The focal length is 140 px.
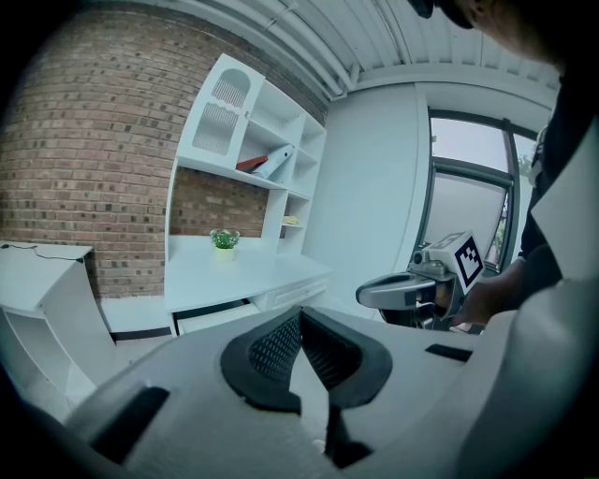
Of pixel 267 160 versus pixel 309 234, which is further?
pixel 309 234

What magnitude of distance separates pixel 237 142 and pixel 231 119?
0.440 feet

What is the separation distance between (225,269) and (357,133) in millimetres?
1635

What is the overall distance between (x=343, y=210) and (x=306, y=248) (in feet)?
1.881

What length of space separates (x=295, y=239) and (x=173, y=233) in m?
0.951

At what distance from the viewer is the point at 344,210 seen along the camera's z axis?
1274 mm

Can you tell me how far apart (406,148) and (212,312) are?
5.667 feet

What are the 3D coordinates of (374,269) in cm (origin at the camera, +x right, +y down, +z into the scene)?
(64.6, 28.5, 109.3)

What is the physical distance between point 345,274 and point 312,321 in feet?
4.210

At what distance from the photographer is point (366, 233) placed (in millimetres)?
1149

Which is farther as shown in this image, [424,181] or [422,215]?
[422,215]

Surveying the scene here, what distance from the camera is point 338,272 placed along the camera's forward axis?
1299 millimetres

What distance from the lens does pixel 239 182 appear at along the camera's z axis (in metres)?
1.005

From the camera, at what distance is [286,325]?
0.079 meters

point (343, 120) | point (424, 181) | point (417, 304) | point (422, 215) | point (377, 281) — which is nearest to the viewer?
point (417, 304)

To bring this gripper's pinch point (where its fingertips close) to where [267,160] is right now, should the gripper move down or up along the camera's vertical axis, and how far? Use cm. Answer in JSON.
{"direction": "up", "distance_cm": 55.3}

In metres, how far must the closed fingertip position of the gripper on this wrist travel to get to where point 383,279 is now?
0.147

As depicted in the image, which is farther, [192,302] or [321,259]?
[321,259]

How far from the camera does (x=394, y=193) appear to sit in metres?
1.000

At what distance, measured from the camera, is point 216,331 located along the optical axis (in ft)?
0.203

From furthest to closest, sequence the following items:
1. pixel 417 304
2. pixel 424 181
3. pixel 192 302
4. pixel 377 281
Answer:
pixel 424 181, pixel 192 302, pixel 377 281, pixel 417 304

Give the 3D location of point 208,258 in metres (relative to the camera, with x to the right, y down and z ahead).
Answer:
(-0.516, 0.129, 0.729)

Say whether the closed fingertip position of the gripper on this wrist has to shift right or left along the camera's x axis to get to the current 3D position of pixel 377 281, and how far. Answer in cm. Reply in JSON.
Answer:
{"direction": "right", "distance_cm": 11.0}

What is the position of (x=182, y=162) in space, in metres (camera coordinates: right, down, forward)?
(-0.599, -0.386, 0.566)

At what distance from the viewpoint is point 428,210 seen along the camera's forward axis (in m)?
1.003

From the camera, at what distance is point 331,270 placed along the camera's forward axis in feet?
3.360

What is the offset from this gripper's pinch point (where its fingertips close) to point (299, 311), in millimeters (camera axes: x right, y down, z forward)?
(-7, 0, -15)
